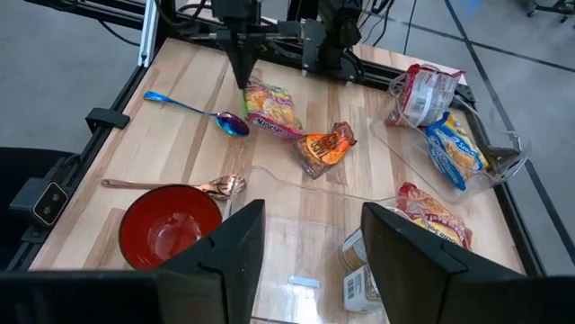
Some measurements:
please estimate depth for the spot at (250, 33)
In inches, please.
Approximately 17.2 inches.
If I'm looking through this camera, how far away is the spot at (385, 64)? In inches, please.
Approximately 29.6 inches.
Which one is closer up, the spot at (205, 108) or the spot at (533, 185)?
The spot at (205, 108).
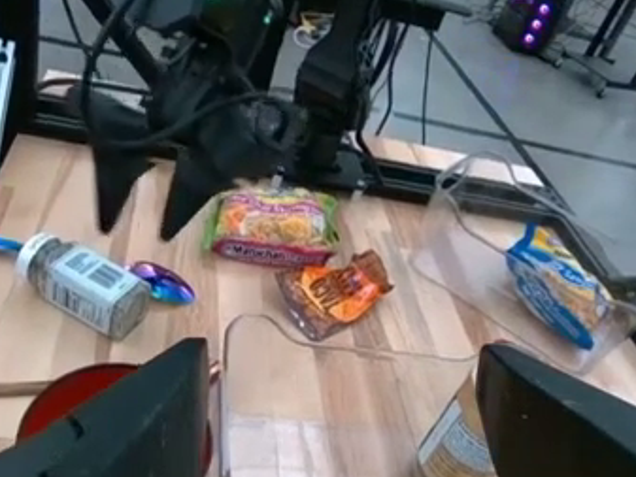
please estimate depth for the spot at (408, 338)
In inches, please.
Approximately 24.3 inches.
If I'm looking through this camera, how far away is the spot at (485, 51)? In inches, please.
Approximately 194.5 inches.
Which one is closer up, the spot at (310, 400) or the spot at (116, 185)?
The spot at (116, 185).
